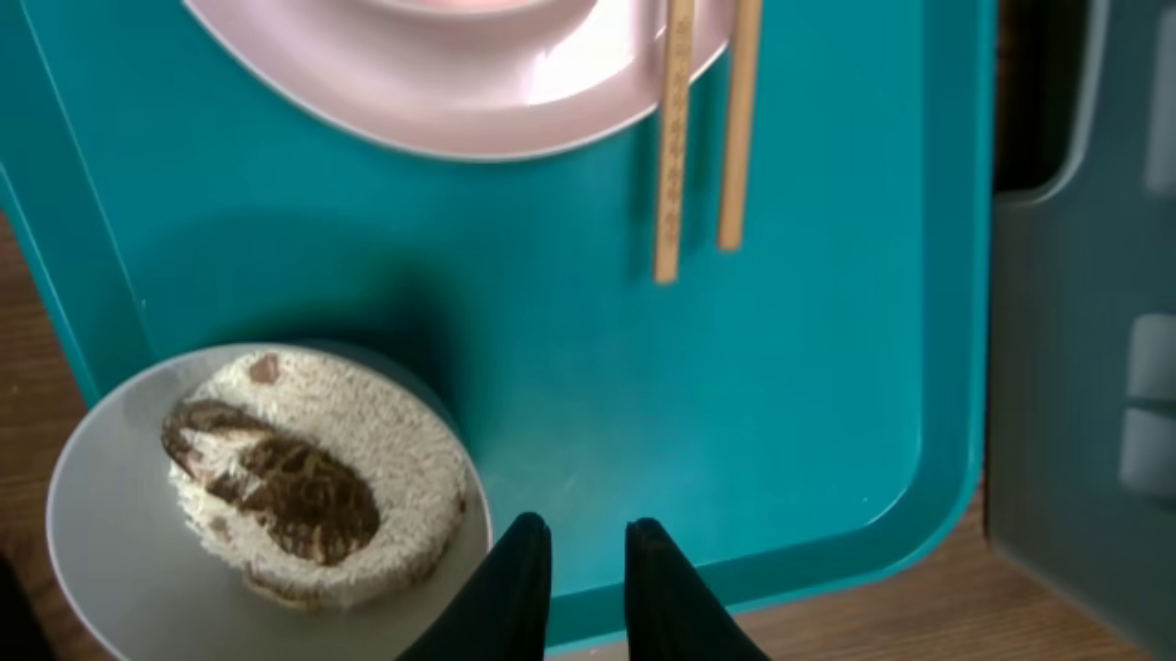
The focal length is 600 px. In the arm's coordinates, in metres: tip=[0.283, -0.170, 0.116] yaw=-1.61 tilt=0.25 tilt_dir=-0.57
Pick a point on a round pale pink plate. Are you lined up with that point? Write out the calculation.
Round pale pink plate: pixel (524, 83)
Going straight down, the gripper lands at: (542, 348)
Gap right in the picture ~ -0.005 m
Gap up in the picture ~ 0.086 m
Picture right, in the arm's axes = (cos(yaw), sin(yaw)) = (cos(-1.61), sin(-1.61)) = (-0.039, -0.999)
Picture up, in the arm's axes = (-sin(yaw), cos(yaw)) = (0.999, -0.039)
Move = gap right * picture right + gap up * picture up = -0.005 * (-0.039, -0.999) + 0.086 * (0.999, -0.039) = (0.086, 0.002) m
New position = tip + move = (0.283, -0.170) + (0.086, 0.002) = (0.369, -0.168) m
Distance to move = sqrt(0.086**2 + 0.002**2) = 0.086 m
Lined up (within 0.02 m)? 0.086 >= 0.02, so no
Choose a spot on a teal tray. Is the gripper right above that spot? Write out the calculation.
Teal tray: pixel (745, 403)
Going straight down, the gripper lands at: (542, 348)
Gap right in the picture ~ 0.076 m
Gap up in the picture ~ -0.024 m
Picture right, in the arm's axes = (cos(yaw), sin(yaw)) = (cos(-1.61), sin(-1.61)) = (-0.039, -0.999)
Picture up, in the arm's axes = (-sin(yaw), cos(yaw)) = (0.999, -0.039)
Move = gap right * picture right + gap up * picture up = 0.076 * (-0.039, -0.999) + (-0.024) * (0.999, -0.039) = (-0.027, -0.075) m
New position = tip + move = (0.283, -0.170) + (-0.027, -0.075) = (0.256, -0.245) m
Distance to move = sqrt((-0.027)**2 + (-0.075)**2) = 0.080 m
Lined up (within 0.02 m)? 0.080 >= 0.02, so no
